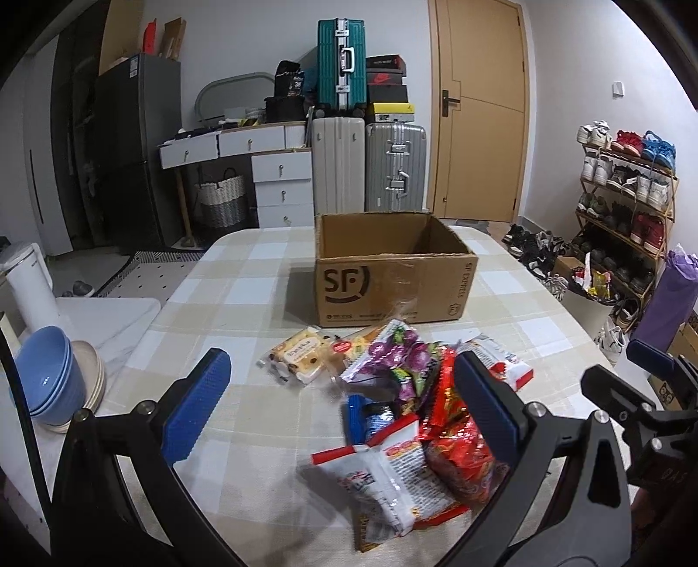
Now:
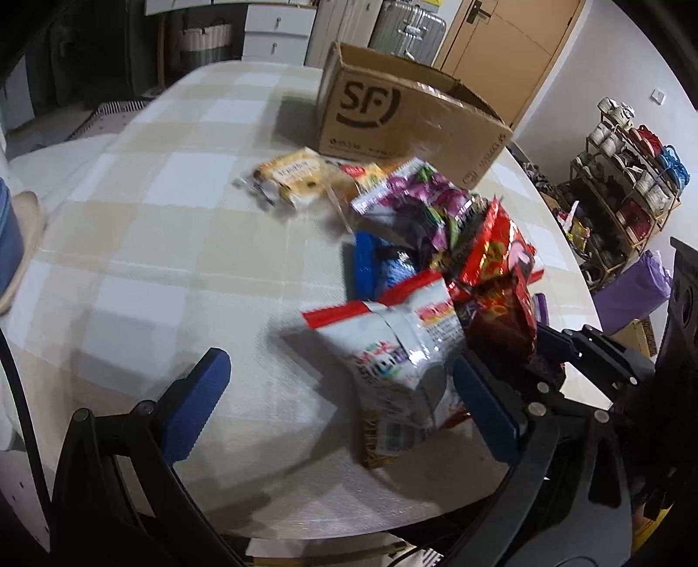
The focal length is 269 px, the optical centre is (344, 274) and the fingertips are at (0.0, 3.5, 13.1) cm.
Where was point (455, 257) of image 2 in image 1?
[423, 402]
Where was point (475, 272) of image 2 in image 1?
[443, 411]
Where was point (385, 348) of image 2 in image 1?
[358, 475]
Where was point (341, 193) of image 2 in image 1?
[337, 364]
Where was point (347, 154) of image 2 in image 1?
[343, 323]
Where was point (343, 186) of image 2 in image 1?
[337, 359]
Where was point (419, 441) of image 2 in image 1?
[392, 534]
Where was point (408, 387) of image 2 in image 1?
[375, 499]
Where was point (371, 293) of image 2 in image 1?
[362, 438]
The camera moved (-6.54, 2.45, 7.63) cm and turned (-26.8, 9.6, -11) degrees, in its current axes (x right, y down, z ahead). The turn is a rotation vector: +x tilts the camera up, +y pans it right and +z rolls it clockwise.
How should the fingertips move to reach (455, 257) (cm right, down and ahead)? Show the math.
In image 1: (423, 402)
Lens distortion: significant, but it mostly cancels in the depth
With the camera's turn undone = (423, 402) rotated by (26.8, -9.6, 11) degrees = (359, 273)
Parallax in x = 359 − 455 = -96 px
Pixels from centre = 359 − 344 = 15 px
Depth = (focal length × move right − pixels from centre × move ahead) ÷ parallax = (269 × (-6.54) − 15 × 7.63) ÷ (-96) = (-1759.26 − 114.45) ÷ (-96) = -1873.71 ÷ (-96) = 19.5 cm
Right of the camera ≈ 8.6 cm
Down from the camera ≈ -1.2 cm
Offset = (right, down, depth) − fingertips = (8.6, -1.2, 19.5) − (0.0, 3.5, 13.1) = (8.6, -4.7, 6.4) cm
Is that point where the fingertips would close? no
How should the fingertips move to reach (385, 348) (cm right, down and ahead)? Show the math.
In image 1: (358, 475)
Lens distortion: significant, but it mostly cancels in the depth
With the camera's turn undone = (358, 475) rotated by (26.8, -9.6, 11) degrees = (293, 318)
Parallax in x = 293 − 385 = -92 px
Pixels from centre = 293 − 344 = -51 px
Depth = (focal length × move right − pixels from centre × move ahead) ÷ parallax = (269 × (-6.54) − (-51) × 7.63) ÷ (-92) = (-1759.26 − (-389.13)) ÷ (-92) = -1370.13 ÷ (-92) = 14.9 cm
Right of the camera ≈ 2.3 cm
Down from the camera ≈ 4.3 cm
Offset = (right, down, depth) − fingertips = (2.3, 4.3, 14.9) − (0.0, 3.5, 13.1) = (2.3, 0.8, 1.8) cm
Is that point where the fingertips would close? no
